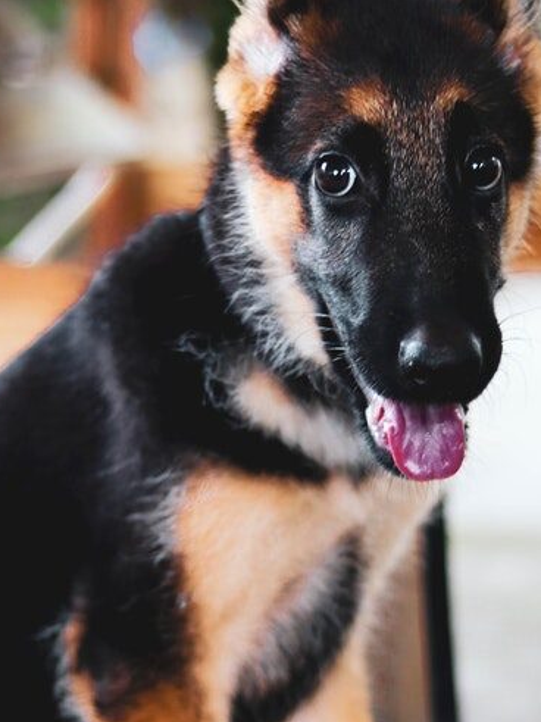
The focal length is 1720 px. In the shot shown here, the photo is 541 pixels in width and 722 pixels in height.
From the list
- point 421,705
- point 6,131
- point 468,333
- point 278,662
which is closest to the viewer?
point 468,333

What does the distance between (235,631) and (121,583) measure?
0.55 ft

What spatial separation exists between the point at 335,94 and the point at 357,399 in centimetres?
39

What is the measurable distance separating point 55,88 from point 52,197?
4.70 m

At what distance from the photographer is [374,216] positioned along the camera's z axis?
6.88 ft

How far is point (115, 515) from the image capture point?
225cm

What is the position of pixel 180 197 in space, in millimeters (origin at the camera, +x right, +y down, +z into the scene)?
(-313, -564, 5945)

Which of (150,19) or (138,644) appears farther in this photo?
(150,19)

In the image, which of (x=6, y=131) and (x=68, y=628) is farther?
(x=6, y=131)

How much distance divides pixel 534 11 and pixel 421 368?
25.8 inches

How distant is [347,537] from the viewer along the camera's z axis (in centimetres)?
239

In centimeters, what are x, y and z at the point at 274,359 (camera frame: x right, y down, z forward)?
(0, 0, 234)

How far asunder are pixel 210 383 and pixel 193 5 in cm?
909

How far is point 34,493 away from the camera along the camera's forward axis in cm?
231

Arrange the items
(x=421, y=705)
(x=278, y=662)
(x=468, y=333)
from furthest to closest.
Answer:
1. (x=421, y=705)
2. (x=278, y=662)
3. (x=468, y=333)

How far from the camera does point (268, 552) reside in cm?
224

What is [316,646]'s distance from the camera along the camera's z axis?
248 centimetres

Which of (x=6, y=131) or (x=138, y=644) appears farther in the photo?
(x=6, y=131)

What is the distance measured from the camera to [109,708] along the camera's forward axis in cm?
221

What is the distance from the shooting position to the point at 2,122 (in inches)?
202

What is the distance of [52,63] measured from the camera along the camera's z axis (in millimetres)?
5646

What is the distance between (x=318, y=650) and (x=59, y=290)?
125cm

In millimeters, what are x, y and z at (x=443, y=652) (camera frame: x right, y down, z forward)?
(299, 504, 2962)
